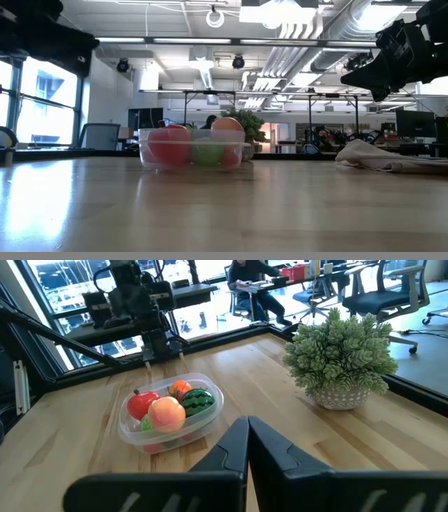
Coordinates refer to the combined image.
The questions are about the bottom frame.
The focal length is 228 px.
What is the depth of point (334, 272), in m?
2.532
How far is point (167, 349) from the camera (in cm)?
72.5
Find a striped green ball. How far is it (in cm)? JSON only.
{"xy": [197, 401], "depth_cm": 36.3}
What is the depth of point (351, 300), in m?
2.332
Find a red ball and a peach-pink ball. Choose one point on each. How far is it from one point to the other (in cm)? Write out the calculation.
Red ball: pixel (141, 403), depth ~ 38.6 cm
Peach-pink ball: pixel (168, 413), depth ~ 32.5 cm
Offset in the image plane ~ 6.3 cm
Depth offset = 38.6 - 32.5 = 6.1 cm
Straight-line distance = sqrt(offset in the image plane**2 + depth offset**2) = sqrt(6.3**2 + 6.1**2) = 8.8 cm
